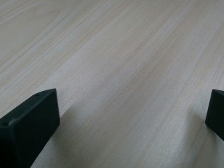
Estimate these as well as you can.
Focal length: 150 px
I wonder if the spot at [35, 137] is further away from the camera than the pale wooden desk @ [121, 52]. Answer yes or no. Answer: No.
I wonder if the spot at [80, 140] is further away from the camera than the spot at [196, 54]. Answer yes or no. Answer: No.
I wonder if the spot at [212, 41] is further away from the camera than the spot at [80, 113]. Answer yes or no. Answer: Yes.
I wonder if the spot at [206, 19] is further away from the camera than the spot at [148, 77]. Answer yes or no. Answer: Yes.
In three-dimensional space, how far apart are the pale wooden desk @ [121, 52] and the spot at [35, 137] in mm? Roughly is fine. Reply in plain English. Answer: In the real scene, the pale wooden desk @ [121, 52] and the spot at [35, 137] are separated by 84 millimetres, point to point.
